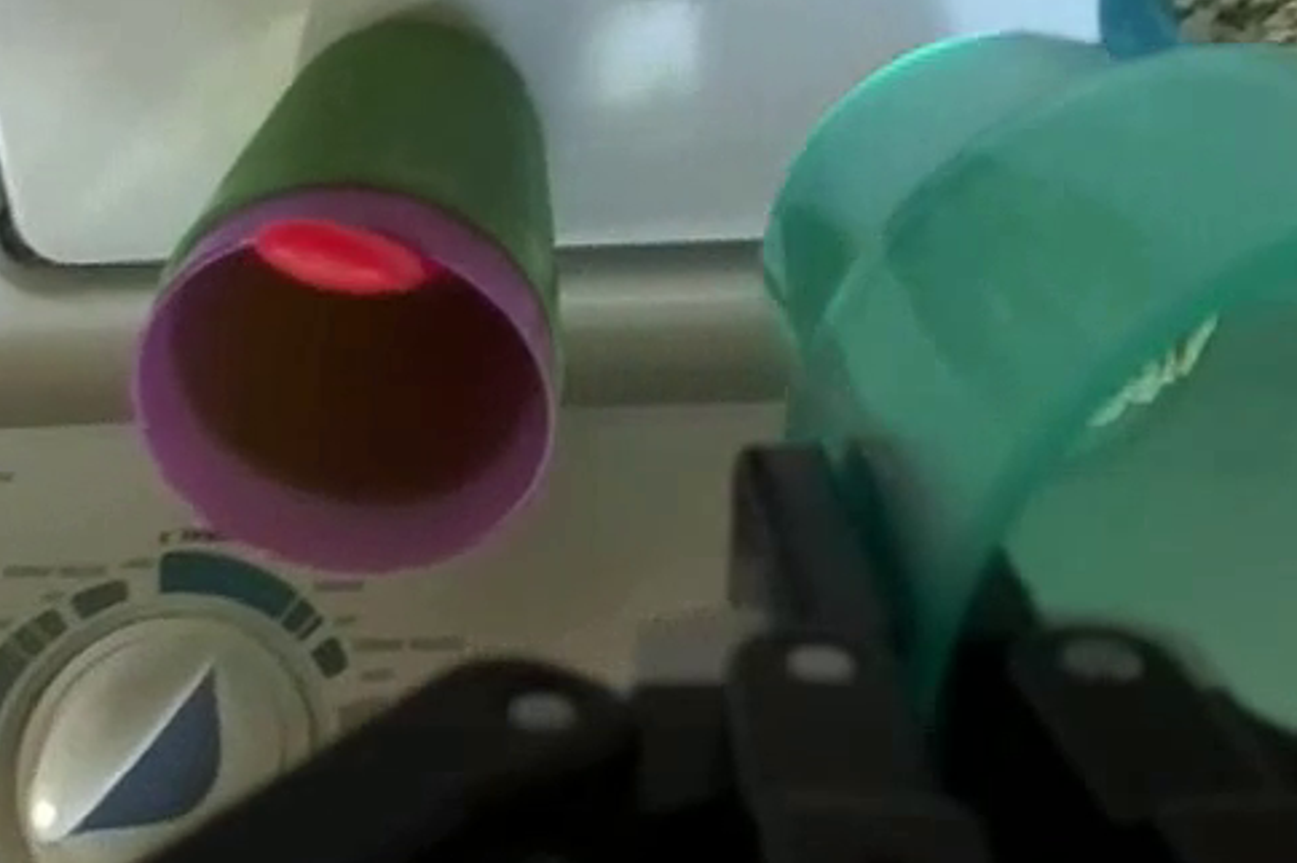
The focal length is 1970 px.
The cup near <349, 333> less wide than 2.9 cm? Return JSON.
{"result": false}
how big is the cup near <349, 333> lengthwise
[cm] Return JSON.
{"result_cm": 10.9}
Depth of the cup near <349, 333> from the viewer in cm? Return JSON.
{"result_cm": 40.4}
